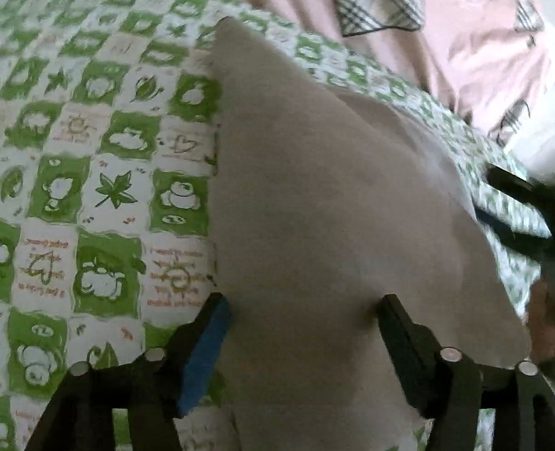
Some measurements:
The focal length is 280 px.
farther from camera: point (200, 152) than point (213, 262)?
yes
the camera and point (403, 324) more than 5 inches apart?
no
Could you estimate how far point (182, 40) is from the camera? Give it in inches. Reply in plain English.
In this image, the depth of point (182, 40) is roughly 8.8 inches.
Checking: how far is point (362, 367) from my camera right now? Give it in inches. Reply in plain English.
Point (362, 367) sits 4.4 inches from the camera.
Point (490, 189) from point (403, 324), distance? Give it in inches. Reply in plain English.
The Euclidean distance from point (490, 189) to point (403, 324) measures 17.2 inches.
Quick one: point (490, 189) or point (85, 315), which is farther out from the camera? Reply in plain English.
Of point (85, 315) and point (490, 189), the one sitting further away is point (490, 189).
